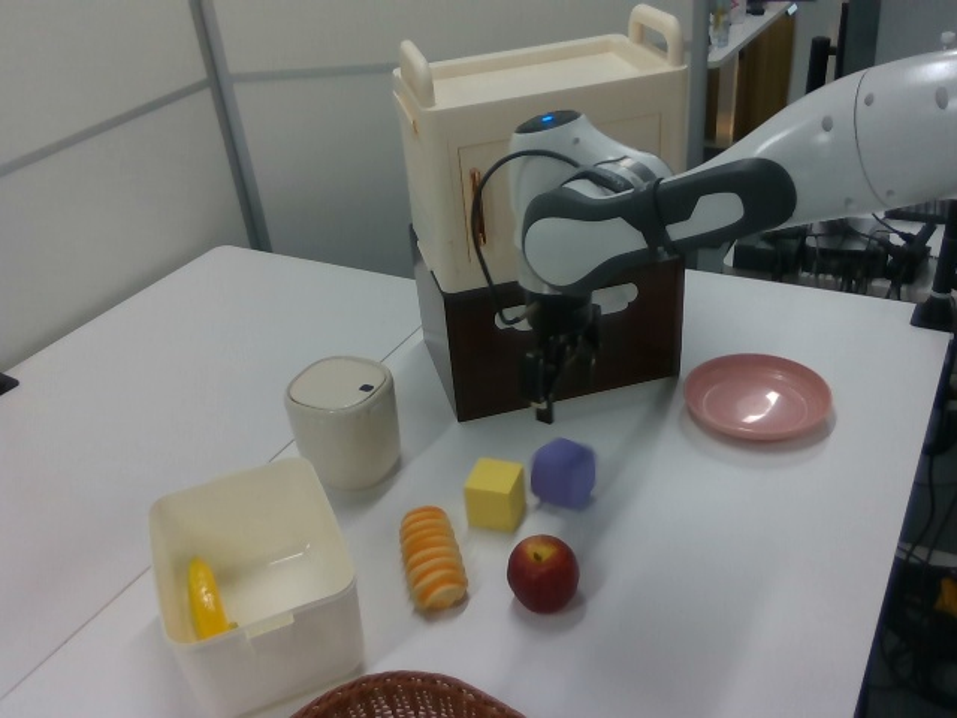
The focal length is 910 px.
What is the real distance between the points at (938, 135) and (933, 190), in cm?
4.8
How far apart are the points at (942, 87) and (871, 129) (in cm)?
5.2
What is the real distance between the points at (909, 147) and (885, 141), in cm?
1.7
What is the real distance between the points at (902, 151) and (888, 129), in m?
0.019
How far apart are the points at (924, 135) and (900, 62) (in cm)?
6.9
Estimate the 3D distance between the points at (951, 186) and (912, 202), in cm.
3.4
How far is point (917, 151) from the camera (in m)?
0.646
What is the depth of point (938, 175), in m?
0.652
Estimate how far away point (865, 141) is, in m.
0.666
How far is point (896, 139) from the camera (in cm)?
65.1
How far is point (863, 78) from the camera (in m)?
0.680
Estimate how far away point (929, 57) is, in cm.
65.4
